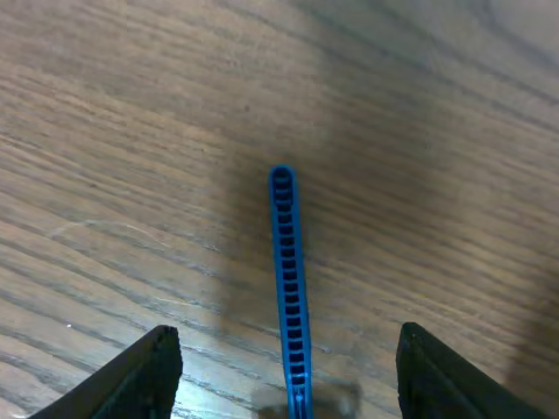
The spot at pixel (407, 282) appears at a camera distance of 156 mm.
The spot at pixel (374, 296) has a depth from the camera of 155 mm.
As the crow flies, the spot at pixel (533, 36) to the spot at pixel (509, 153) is 57 mm.
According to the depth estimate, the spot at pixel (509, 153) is 164 mm from the camera.
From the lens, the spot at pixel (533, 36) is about 171 mm away.
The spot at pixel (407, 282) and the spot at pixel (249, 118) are 95 mm apart.
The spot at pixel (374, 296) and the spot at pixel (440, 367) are 85 mm apart.
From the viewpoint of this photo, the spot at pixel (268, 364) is 150 mm away.
